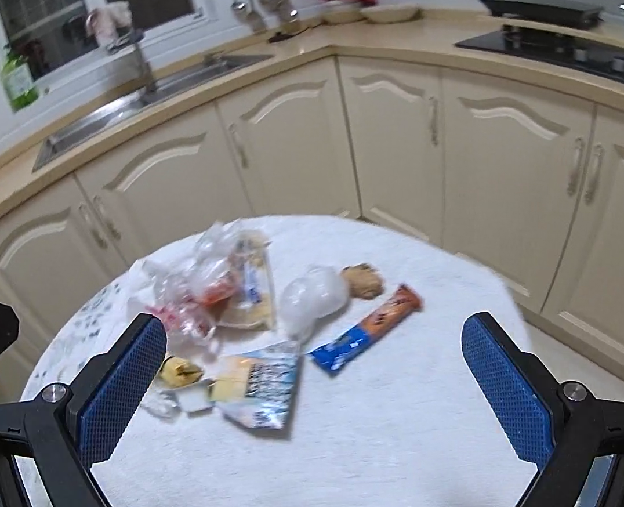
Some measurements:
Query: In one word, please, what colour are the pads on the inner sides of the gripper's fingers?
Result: Blue
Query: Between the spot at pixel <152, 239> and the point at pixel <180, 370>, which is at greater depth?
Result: Between the spot at pixel <152, 239> and the point at pixel <180, 370>, the more distant from the lens is the spot at pixel <152, 239>.
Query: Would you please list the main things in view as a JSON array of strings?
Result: ["gripper fingers", "round table", "white table covering", "plastic bags", "packets", "brown lumpy item", "kitchen cabinets", "countertop", "sink", "faucet", "cooktop", "green bottle", "window"]
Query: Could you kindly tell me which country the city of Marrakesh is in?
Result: It is in Morocco.
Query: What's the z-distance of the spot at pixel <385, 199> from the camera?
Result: The spot at pixel <385, 199> has a depth from the camera of 134.3 cm.
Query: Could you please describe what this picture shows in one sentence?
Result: A gripper with two blue-padded fingers is held over a round table with a white covering, on which packets, plastic bags and other small items lie, in a kitchen with cream cabinets and a wood-toned countertop.
